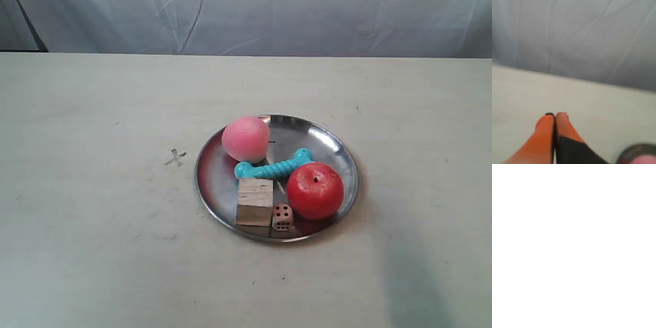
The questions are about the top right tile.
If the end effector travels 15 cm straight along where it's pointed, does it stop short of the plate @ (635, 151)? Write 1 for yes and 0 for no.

1

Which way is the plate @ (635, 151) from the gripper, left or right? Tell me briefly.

The side of the gripper that the plate @ (635, 151) is on is the right.

